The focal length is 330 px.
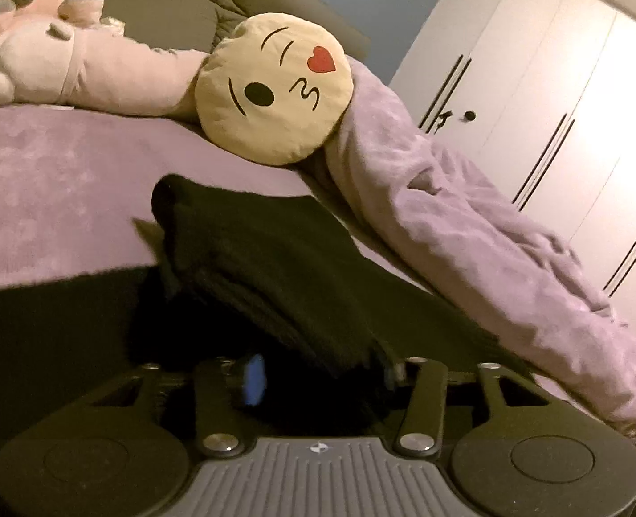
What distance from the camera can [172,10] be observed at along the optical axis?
763 mm

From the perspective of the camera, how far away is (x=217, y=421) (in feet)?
0.203

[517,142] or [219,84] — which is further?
[517,142]

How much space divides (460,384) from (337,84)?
561 millimetres

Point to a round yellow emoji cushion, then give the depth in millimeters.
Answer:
(275,90), 482 millimeters

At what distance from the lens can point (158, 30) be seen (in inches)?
30.31

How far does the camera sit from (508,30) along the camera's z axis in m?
1.555

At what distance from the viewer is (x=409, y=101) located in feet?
6.822

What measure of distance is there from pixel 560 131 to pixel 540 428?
2.189 m

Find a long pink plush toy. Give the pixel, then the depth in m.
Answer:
(70, 63), 0.294 m

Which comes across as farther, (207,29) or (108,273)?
(207,29)

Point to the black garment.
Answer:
[292,268]

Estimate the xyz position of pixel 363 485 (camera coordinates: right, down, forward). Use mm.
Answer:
(8, 37, 45)

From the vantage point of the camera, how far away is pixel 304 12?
1.067 m

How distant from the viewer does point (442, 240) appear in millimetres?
406

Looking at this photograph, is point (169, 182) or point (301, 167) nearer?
point (169, 182)

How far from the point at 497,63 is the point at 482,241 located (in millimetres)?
2003

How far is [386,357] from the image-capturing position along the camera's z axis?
4.16 inches

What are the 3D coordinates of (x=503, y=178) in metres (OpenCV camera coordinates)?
(1.142, -0.504, 1.779)

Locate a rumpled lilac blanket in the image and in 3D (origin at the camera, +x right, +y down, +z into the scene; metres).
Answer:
(470, 242), at (0.205, -0.023, 0.412)

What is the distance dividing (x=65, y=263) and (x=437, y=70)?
2403mm
